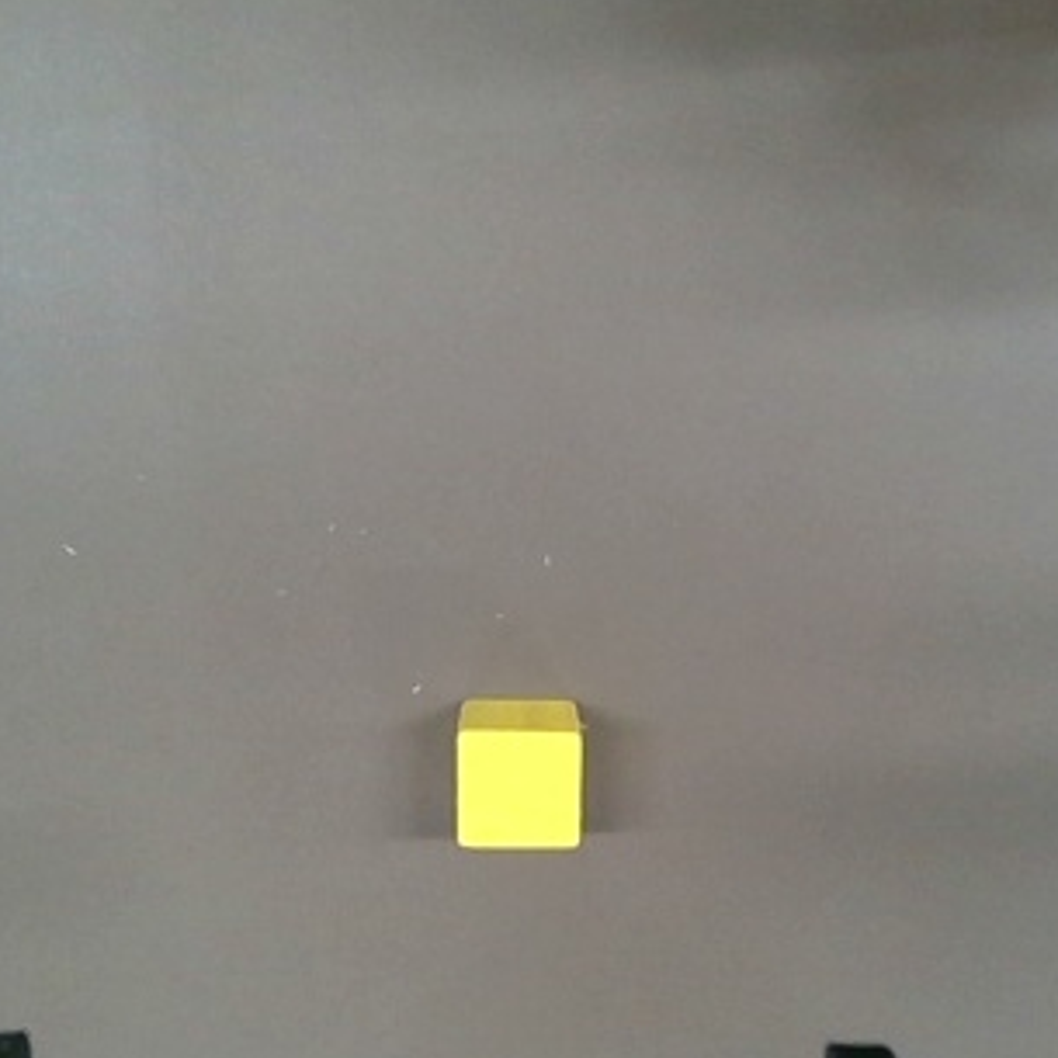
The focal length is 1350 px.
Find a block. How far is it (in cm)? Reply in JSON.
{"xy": [525, 778], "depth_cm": 53.2}
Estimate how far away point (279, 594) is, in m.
0.567
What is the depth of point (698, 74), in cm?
52.8
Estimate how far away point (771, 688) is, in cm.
57.7
